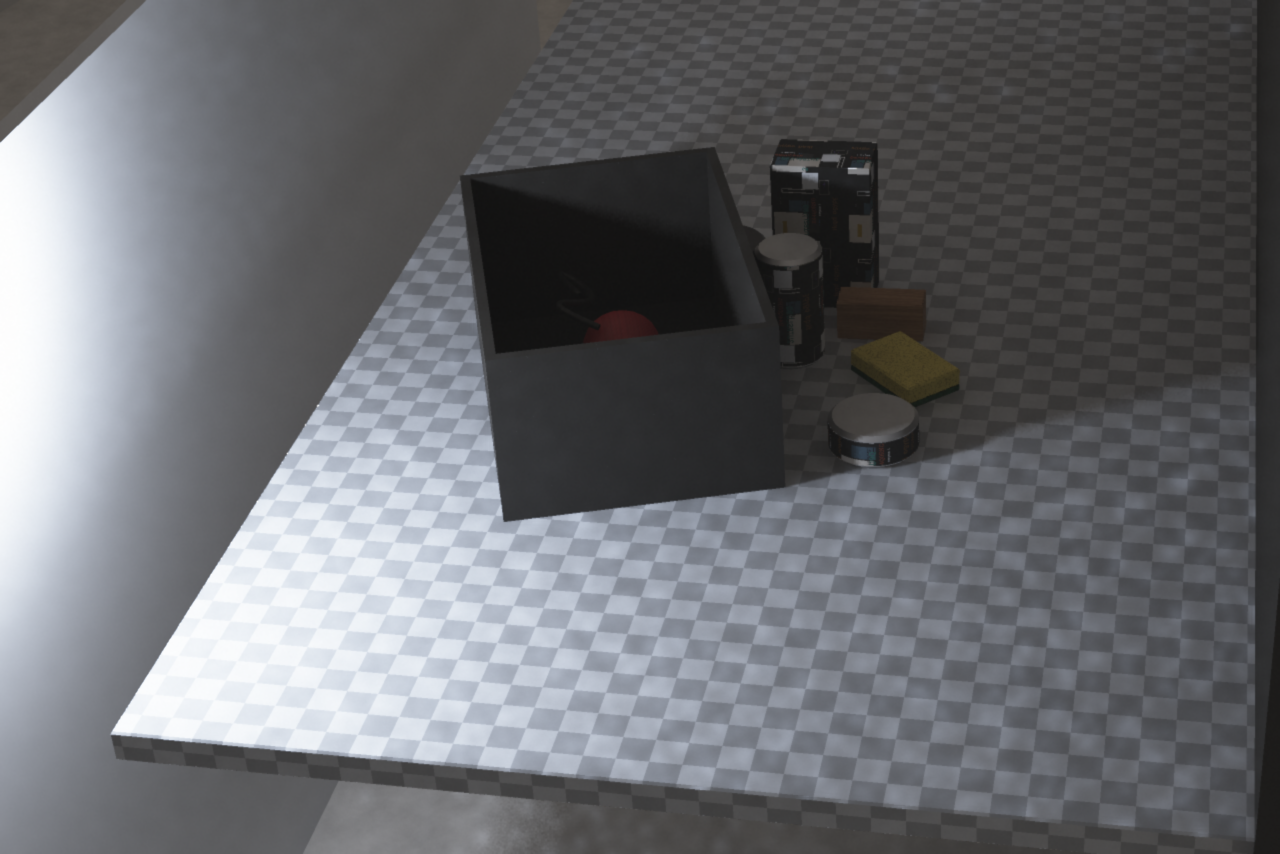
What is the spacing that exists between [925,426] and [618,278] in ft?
1.290

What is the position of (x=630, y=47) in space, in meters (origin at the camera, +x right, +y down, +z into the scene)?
(-0.012, -0.492, 3.085)

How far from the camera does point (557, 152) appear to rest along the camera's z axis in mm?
2827

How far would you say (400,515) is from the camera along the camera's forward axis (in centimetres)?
218.3

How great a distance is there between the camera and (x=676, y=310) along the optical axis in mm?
2472

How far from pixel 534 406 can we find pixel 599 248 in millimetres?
384

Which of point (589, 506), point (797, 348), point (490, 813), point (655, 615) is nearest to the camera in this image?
point (655, 615)

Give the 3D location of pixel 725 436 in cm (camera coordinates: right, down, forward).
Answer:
(7.7, 0.9, 214.4)

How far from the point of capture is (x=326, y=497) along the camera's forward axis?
221.7 cm

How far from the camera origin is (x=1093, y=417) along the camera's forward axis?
2.248 meters

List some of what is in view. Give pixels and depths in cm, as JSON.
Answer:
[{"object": "block", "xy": [880, 313], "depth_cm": 238.1}]

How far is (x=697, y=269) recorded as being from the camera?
247.3 cm

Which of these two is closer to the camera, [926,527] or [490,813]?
[926,527]

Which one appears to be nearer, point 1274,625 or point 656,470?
point 1274,625

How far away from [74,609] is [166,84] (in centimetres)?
51.9

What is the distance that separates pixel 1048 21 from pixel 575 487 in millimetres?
1231

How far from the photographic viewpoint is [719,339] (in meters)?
2.091

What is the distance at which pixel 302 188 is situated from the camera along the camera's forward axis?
2681 millimetres
